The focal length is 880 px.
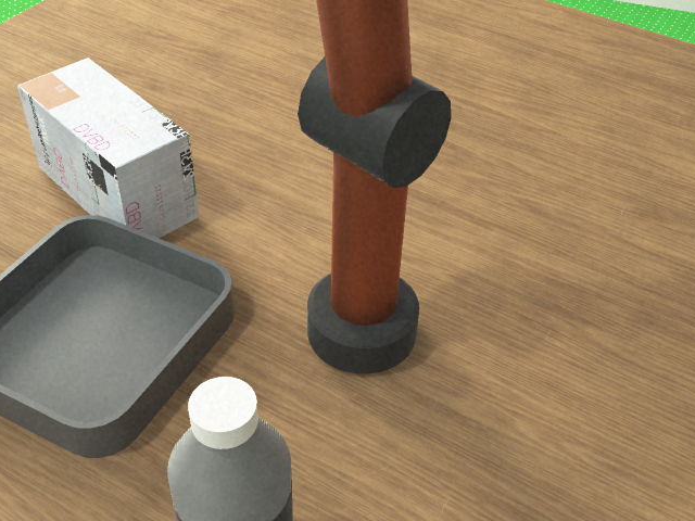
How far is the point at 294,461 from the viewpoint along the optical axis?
21.73 inches

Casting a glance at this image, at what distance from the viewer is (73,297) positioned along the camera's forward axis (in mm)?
644

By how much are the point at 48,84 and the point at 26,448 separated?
29.9 centimetres

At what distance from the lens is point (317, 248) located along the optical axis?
69.4 cm

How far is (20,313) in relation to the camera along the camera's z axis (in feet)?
2.072

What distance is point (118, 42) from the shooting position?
0.908 meters

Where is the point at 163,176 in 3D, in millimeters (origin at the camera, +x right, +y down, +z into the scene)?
(-139, -63, 663)

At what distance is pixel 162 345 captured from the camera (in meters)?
0.613

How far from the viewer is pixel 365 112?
1.533 feet

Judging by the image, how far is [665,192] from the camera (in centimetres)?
75.6

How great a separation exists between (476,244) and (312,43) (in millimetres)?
334

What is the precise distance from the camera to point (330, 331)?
58.6 centimetres

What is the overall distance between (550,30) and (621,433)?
1.721 ft

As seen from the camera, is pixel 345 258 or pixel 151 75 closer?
pixel 345 258

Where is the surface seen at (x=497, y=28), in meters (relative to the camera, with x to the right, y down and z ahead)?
(0.163, -0.251, 0.951)

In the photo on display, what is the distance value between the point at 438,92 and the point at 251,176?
31.2 centimetres

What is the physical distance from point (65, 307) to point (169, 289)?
75 millimetres

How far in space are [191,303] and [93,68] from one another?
222mm

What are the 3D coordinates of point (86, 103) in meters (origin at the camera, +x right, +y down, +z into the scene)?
(-0.202, -0.122, 0.681)
